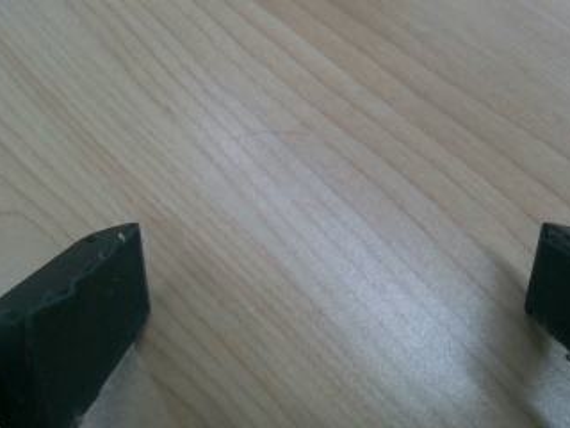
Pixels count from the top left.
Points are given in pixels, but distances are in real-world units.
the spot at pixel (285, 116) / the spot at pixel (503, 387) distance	93 mm
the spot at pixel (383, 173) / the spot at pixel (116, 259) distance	74 mm
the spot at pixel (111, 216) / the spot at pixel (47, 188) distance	23 mm
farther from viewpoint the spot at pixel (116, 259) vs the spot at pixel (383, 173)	the spot at pixel (383, 173)
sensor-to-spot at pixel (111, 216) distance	109 mm
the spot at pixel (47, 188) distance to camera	114 mm
